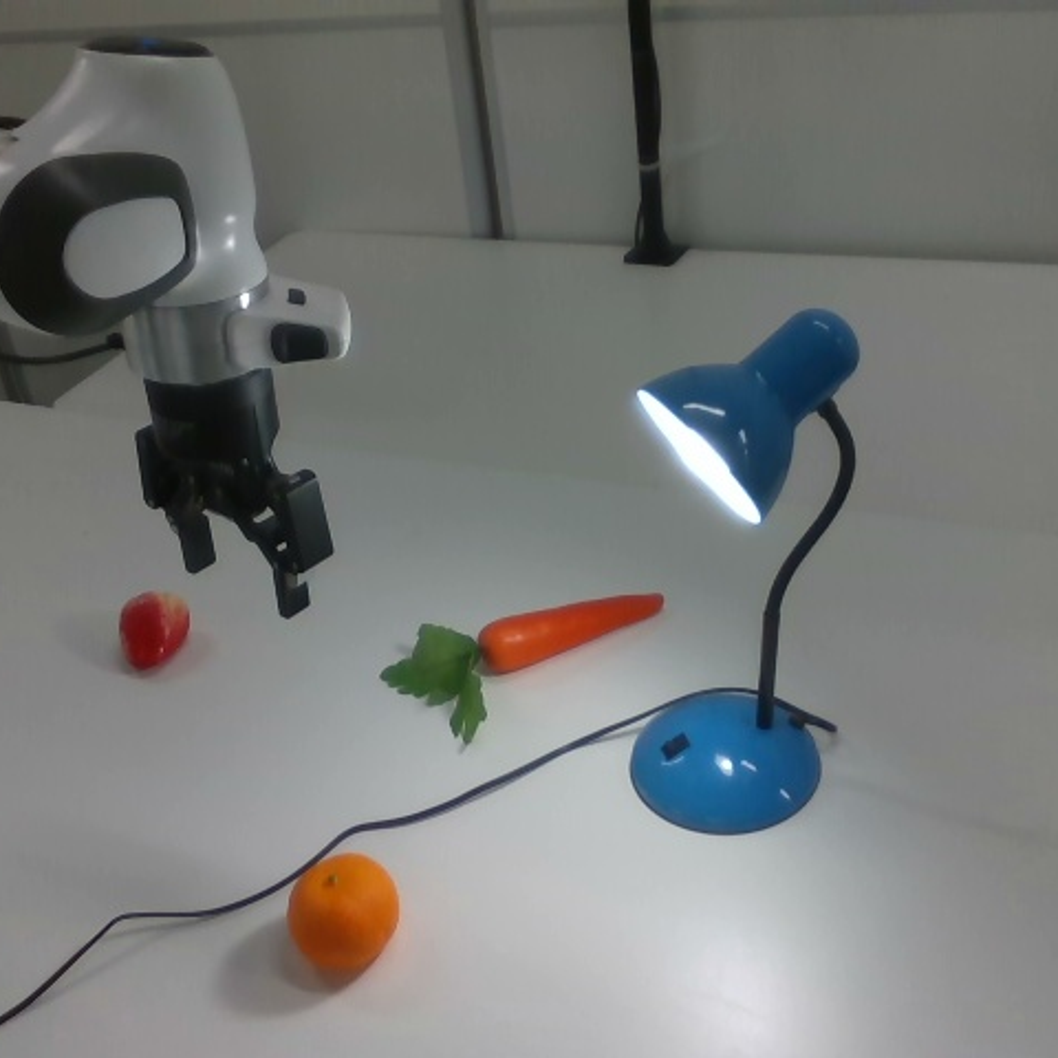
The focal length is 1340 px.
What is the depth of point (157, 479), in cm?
87.4
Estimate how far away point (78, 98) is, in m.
0.664
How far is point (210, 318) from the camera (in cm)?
73.9
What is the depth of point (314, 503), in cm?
80.6
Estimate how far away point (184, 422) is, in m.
0.779
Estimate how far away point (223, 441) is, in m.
0.786
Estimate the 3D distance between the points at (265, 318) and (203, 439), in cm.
8.4
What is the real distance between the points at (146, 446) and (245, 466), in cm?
9.4
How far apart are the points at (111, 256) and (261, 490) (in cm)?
19.4
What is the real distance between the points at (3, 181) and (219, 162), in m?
0.117
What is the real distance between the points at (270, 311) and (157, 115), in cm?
12.3
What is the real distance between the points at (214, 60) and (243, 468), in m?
0.233
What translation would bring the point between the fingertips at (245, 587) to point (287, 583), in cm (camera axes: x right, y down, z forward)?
3.5, -0.5, -4.7
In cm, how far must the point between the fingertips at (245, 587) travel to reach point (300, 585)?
6.2
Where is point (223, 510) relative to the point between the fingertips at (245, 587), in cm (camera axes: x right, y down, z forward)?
-0.5, -5.0, -4.6
